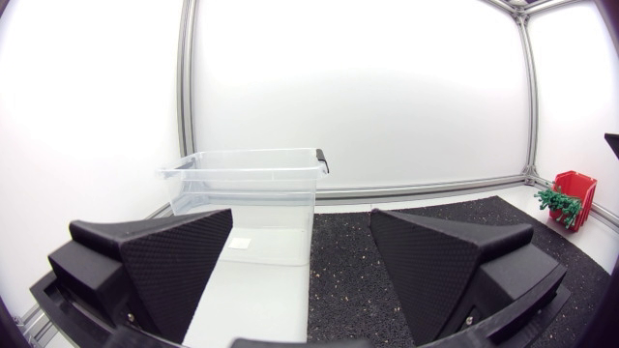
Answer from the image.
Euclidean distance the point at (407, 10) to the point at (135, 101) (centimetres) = 80
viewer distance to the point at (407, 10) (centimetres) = 52
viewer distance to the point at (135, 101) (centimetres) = 39
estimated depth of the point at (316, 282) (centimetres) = 28
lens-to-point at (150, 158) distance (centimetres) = 45
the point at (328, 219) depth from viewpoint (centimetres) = 48
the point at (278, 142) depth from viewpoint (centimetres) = 62
